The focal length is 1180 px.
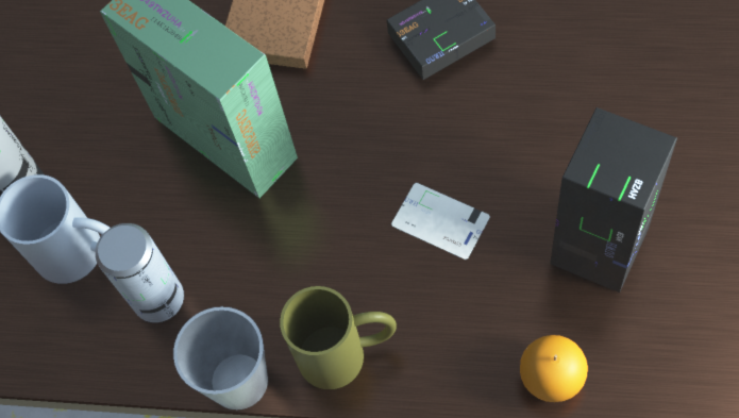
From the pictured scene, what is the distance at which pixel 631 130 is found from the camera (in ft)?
3.297

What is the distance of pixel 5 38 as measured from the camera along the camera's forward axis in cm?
133.9

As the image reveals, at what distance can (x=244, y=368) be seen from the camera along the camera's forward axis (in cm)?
114.6

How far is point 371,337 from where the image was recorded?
1.120 metres

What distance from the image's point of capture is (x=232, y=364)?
114.9cm

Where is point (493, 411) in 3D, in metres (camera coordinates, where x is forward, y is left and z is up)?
(1.111, -0.117, -0.190)

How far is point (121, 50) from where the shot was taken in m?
1.150

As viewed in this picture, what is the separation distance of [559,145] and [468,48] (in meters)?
0.146

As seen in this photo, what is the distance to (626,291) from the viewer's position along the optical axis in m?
1.149

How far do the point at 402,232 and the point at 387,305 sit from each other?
0.262ft

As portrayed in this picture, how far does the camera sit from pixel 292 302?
106.4 cm

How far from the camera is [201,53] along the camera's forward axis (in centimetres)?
106.4

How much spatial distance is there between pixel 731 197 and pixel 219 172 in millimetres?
522

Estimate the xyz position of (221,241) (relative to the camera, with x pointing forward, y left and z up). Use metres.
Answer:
(1.209, 0.152, -0.034)

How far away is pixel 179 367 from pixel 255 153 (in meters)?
0.230

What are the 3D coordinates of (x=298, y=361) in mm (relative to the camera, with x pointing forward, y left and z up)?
(1078, 65, -139)

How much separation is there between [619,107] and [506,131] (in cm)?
11.9
